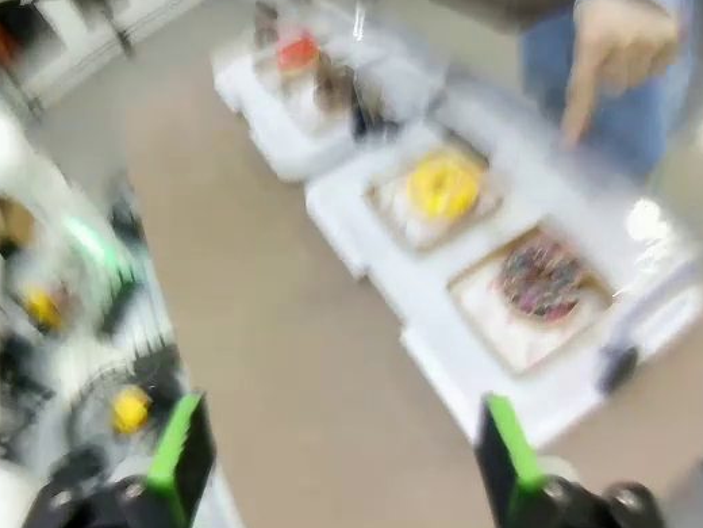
> I wonder if the sprinkled donut at pixel column 541, row 278 is further away from the camera than the surface at column 23, row 165. Return a boolean.
False
> How far is the surface at column 299, row 96 from where the picture was taken (m)?
0.842 meters.
> Is the surface at column 595, row 241 farther from the camera than the surface at column 135, row 98? Return a boolean.
False
> Is the surface at column 229, row 271 more in the foreground than the surface at column 368, row 455? Return a boolean.
False
> How far is the surface at column 146, row 446 from me, looking through this camera (m)?
0.725 meters.
